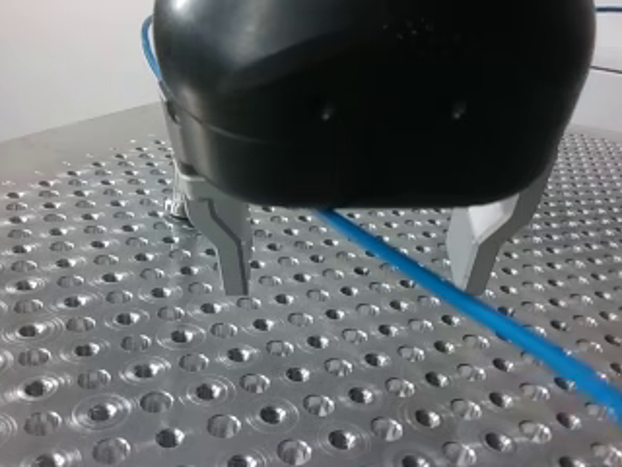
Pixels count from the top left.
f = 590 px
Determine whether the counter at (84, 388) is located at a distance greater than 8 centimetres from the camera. yep
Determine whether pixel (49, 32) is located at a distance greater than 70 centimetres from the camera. yep
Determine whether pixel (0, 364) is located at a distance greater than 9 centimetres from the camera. yep
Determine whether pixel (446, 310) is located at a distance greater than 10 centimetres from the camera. yep
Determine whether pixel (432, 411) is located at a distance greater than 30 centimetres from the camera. nope
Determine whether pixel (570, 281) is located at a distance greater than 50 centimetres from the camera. nope
